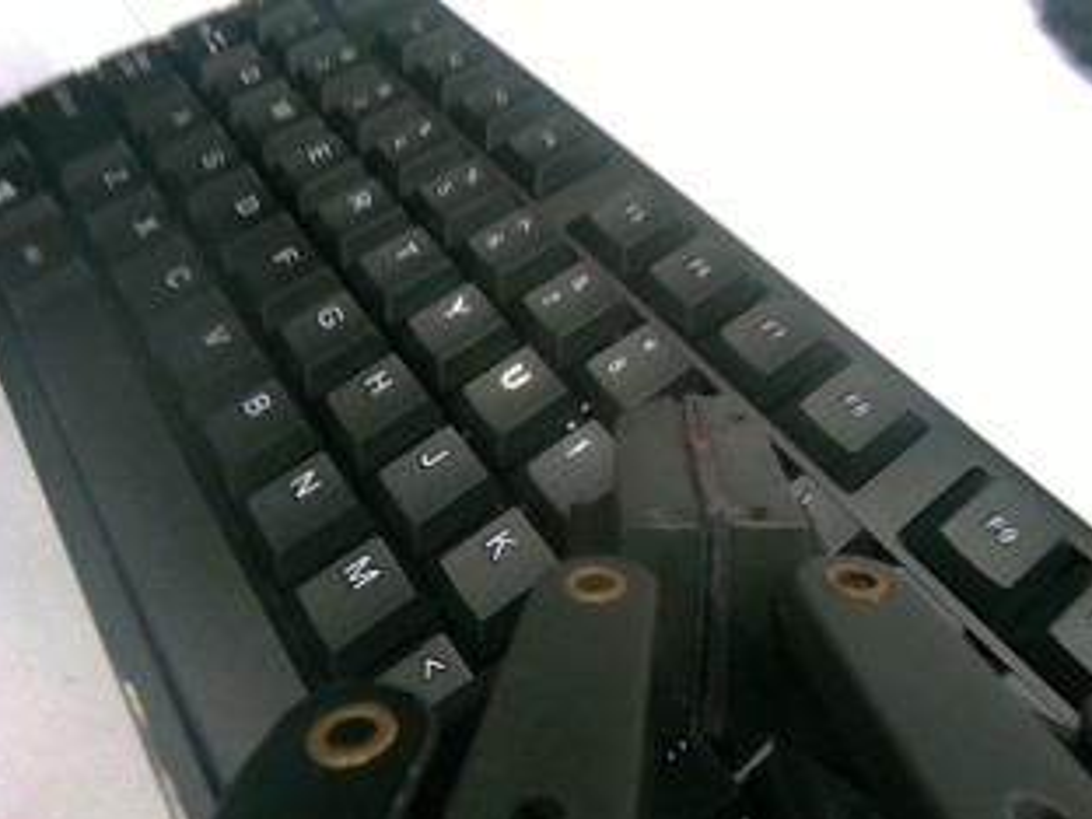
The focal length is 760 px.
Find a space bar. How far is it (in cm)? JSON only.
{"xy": [222, 659], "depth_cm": 10.9}
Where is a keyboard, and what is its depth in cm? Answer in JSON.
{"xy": [341, 285], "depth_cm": 14.3}
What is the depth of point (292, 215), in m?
0.16
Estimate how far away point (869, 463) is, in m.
0.12
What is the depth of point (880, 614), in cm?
6.6
